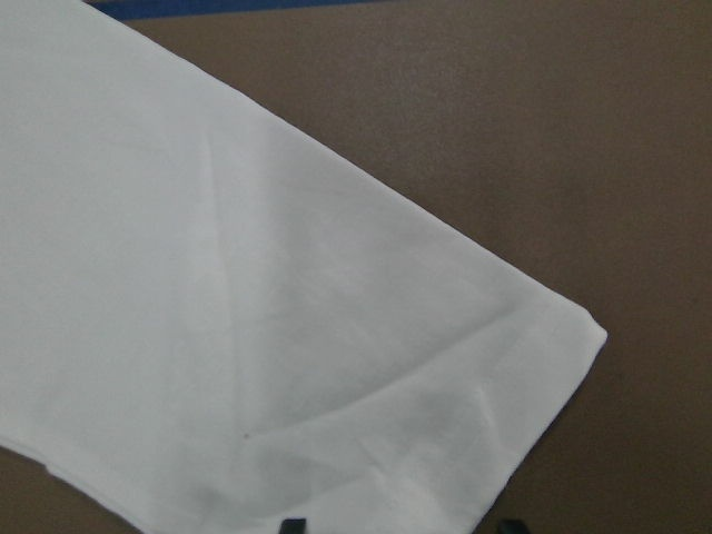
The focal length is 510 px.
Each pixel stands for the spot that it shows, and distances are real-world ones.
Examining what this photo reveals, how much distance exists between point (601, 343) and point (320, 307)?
91 mm

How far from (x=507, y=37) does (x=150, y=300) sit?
0.536 feet

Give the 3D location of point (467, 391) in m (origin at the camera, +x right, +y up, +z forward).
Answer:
(0.035, -0.040, 0.163)

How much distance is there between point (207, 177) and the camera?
0.625ft

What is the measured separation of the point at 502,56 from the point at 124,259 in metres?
0.158

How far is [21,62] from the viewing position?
0.212 meters

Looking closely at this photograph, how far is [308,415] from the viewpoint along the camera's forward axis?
16.6 centimetres

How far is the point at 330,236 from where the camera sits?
0.591 feet

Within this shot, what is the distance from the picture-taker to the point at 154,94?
7.96 inches

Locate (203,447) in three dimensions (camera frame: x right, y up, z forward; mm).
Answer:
(-50, -59, 166)

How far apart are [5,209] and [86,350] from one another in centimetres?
6.7

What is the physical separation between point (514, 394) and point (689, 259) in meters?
0.073

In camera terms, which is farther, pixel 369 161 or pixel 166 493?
pixel 369 161

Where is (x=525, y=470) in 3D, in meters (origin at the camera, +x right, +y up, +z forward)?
(0.051, -0.062, 0.156)

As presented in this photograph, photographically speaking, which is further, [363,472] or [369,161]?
[369,161]

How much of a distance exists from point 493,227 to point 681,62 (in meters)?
0.094

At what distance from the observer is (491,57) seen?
193 mm

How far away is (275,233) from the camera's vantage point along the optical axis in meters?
0.183

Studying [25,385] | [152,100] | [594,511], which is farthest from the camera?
[152,100]

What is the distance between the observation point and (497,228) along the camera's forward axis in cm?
17.6

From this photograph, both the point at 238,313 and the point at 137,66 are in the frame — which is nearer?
the point at 238,313

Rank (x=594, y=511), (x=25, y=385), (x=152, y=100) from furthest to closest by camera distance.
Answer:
1. (x=152, y=100)
2. (x=25, y=385)
3. (x=594, y=511)

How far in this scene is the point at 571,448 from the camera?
0.157 metres
